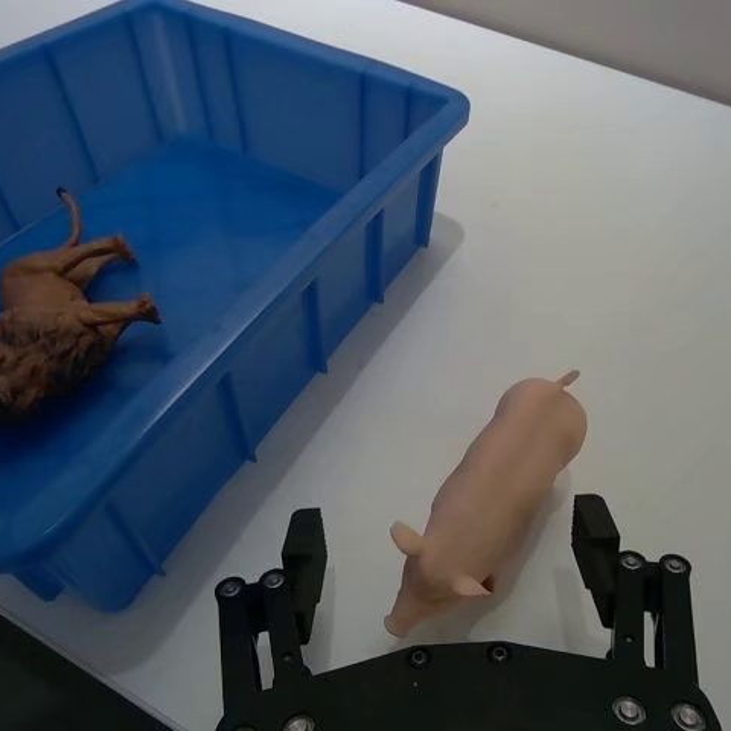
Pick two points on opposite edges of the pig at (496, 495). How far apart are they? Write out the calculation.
Actual span ≈ 8.8 cm
Edges: (385, 626), (576, 401)
Span in pixels = √((576 - 385)² + (626 - 401)²) = 295 px
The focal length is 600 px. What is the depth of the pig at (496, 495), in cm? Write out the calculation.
Distance from the camera = focal length · actual span / span in pixels = 600 · 8.8 / 295 = 17.9 cm
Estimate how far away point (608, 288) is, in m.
0.30
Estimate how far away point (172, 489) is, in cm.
17.7
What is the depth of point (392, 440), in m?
0.23
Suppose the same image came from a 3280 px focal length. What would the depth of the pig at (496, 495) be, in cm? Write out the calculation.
Distance from the camera = focal length · actual span / span in pixels = 3280 · 8.8 / 295 = 97.8 cm
